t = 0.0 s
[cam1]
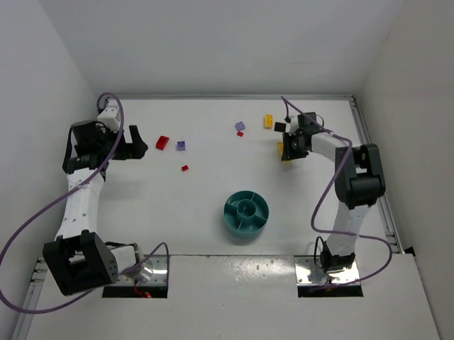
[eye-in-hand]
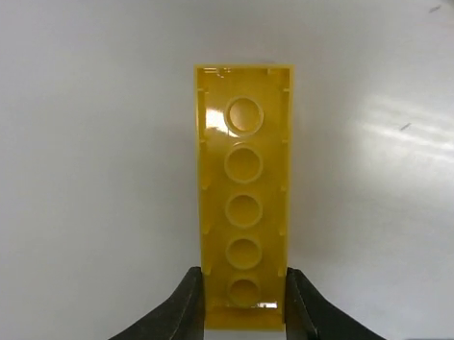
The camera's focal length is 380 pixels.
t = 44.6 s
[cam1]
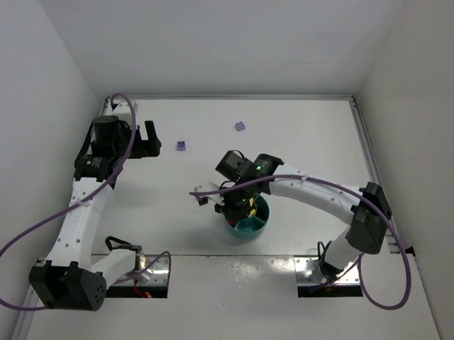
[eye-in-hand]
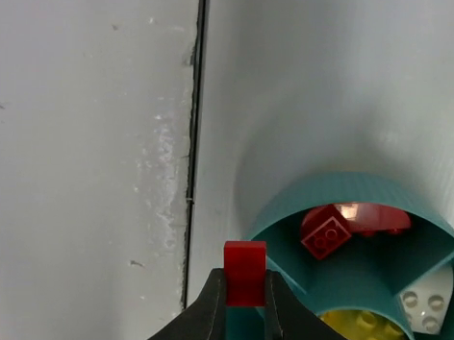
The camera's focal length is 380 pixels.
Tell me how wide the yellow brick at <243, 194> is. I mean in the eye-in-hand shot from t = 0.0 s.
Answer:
3.1 cm.
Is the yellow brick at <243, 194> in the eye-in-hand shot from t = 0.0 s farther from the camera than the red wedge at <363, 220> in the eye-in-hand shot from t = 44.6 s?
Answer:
Nope.
